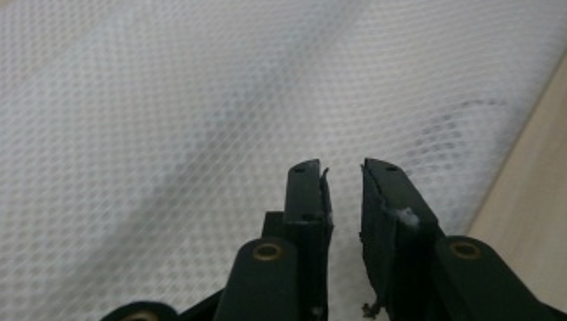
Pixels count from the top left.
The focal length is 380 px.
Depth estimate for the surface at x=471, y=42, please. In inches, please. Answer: 7 inches
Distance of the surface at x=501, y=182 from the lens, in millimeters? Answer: 138 millimeters
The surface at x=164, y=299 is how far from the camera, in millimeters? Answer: 130 millimeters
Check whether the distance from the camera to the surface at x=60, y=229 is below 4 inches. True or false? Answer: False
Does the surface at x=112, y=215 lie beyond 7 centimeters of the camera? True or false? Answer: True
